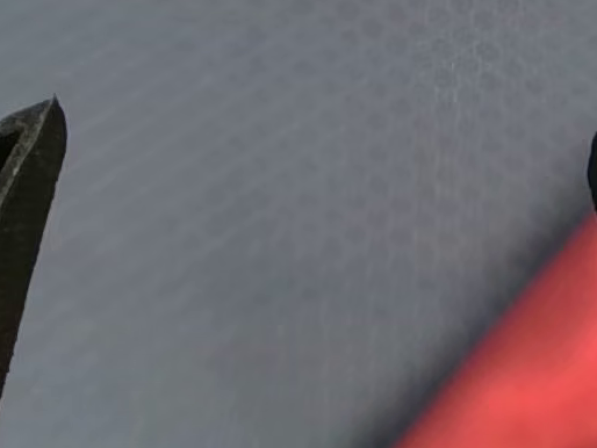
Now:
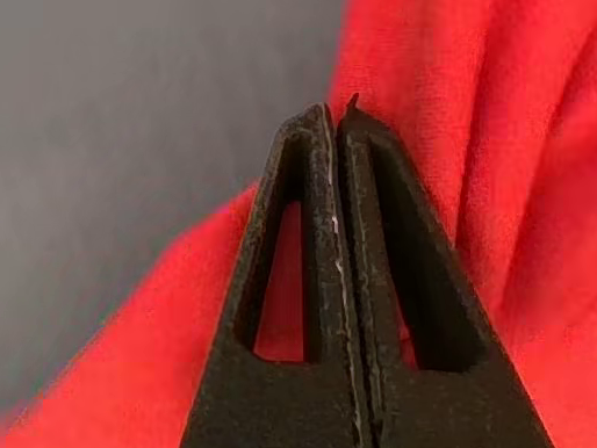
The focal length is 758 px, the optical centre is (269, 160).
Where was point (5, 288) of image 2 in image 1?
[352, 444]
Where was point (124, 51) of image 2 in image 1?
[488, 297]
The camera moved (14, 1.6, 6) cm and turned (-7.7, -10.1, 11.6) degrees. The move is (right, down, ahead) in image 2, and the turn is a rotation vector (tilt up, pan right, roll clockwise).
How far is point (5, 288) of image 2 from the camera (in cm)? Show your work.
Match in image 1: (352, 444)
Lens distortion: small
Corrected for the turn = (352, 444) rotated by (7.7, 10.1, -11.6) degrees = (531, 307)
Parallax in x = 531 - 5 = 526 px
Pixels from centre = 531 - 269 = 262 px
Depth = (focal length * move right - pixels from centre * move ahead) / parallax = (758 * 14 - 262 * 6) / 526 = (10612 - 1572) / 526 = 9040 / 526 = 17.2 cm
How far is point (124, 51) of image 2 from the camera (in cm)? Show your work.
Match in image 1: (488, 297)
Lens distortion: small
Corrected for the turn = (488, 297) rotated by (7.7, 10.1, -11.6) degrees = (653, 137)
Parallax in x = 653 - 124 = 529 px
Pixels from centre = 653 - 269 = 384 px
Depth = (focal length * move right - pixels from centre * move ahead) / parallax = (758 * 14 - 384 * 6) / 529 = (10612 - 2304) / 529 = 8308 / 529 = 15.7 cm
